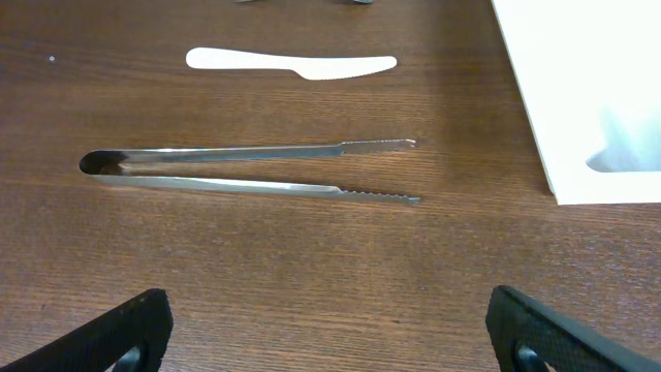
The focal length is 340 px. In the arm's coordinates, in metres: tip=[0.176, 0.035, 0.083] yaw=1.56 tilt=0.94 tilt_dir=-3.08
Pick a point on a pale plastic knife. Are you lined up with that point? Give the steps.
Pale plastic knife: at (208, 58)
Spot straight below the gripper: (347, 331)
Gap right in the image ≈ -0.115 m
Gap up in the image ≈ 0.215 m
Image right, in the arm's axes = (cos(yaw), sin(yaw)) = (cos(1.56), sin(1.56)) = (0.011, 1.000)
Image up, in the arm's axes = (-sin(yaw), cos(yaw)) = (-1.000, 0.011)
Move = gap right × image right + gap up × image up = -0.115 × (0.011, 1.000) + 0.215 × (-1.000, 0.011) = (-0.216, -0.113) m
New position = tip + move = (0.176, 0.035) + (-0.216, -0.113) = (-0.040, -0.078) m
Length of the move = √((-0.216)² + (-0.113)²) = 0.244 m
Lined up (within 0.02 m)? 0.244 ≥ 0.02, so no
